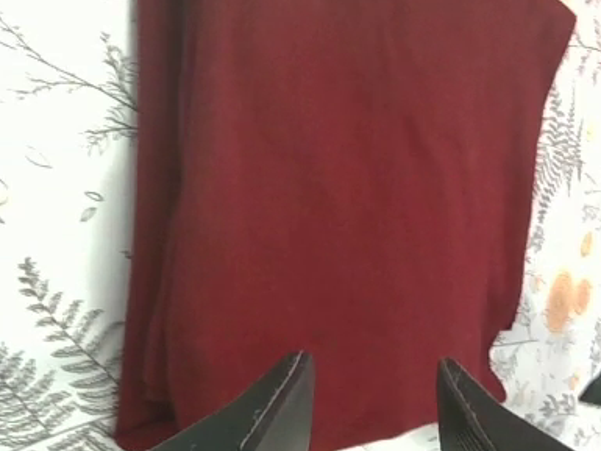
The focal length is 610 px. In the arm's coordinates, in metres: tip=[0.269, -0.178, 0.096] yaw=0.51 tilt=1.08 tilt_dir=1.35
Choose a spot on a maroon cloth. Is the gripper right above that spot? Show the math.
Maroon cloth: at (347, 71)
Spot straight below the gripper: (210, 333)
Offset right in the picture ≈ 0.065 m
Offset up in the picture ≈ 0.087 m
Picture right, in the arm's axes = (cos(yaw), sin(yaw)) = (cos(0.51), sin(0.51)) = (0.873, 0.488)
Picture up, in the arm's axes = (-sin(yaw), cos(yaw)) = (-0.488, 0.873)
Move = offset right · picture right + offset up · picture up = 0.065 · (0.873, 0.488) + 0.087 · (-0.488, 0.873) = (0.014, 0.108) m
Goal = tip + move = (0.269, -0.178) + (0.014, 0.108) = (0.283, -0.070) m
Distance to move = √(0.014² + 0.108²) = 0.109 m
Lined up (within 0.02 m)? 0.109 ≥ 0.02, so no
